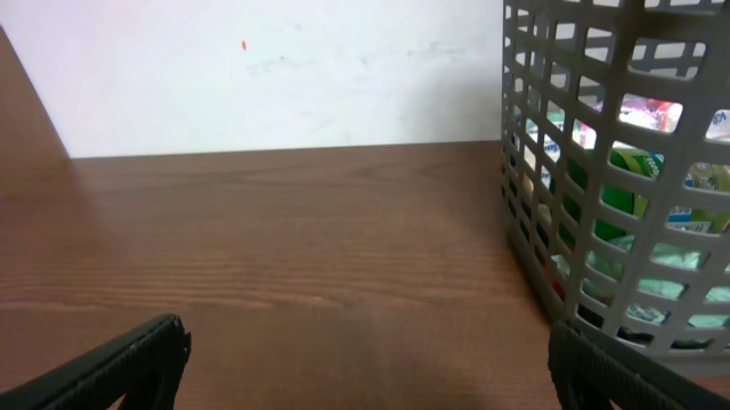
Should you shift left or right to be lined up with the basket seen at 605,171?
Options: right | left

right

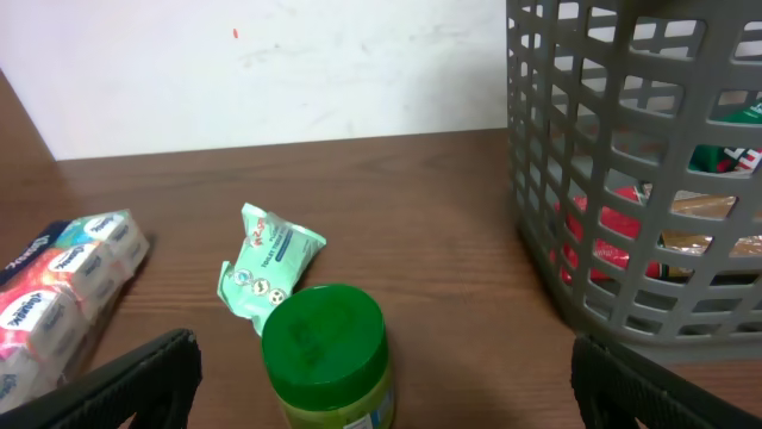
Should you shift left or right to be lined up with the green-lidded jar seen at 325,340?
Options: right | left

left

